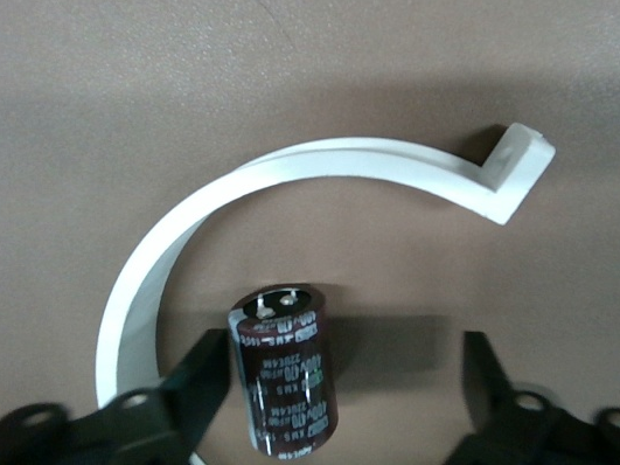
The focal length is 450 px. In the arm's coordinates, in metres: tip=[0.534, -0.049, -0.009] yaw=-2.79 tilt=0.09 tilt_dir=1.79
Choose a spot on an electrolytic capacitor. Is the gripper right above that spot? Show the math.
Electrolytic capacitor: at (285, 373)
Going straight down, the gripper lands at: (345, 360)
Error right in the image ≈ -0.015 m
Error up in the image ≈ 0.013 m (measured parallel to the ground, though from here the point appears below the landing spot)
Image right, in the arm's axes = (cos(yaw), sin(yaw)) = (cos(-2.79), sin(-2.79)) = (-0.939, -0.344)
Image up, in the arm's axes = (-sin(yaw), cos(yaw)) = (0.344, -0.939)
Move = error right × image right + error up × image up = -0.015 × (-0.939, -0.344) + 0.013 × (0.344, -0.939) = (0.019, -0.007) m
Target = tip + move = (0.534, -0.049) + (0.019, -0.007) = (0.553, -0.056) m
Distance to move = √(0.019² + (-0.007)²) = 0.02025 m
Lined up (within 0.02 m)? 0.02025 ≥ 0.02, so no
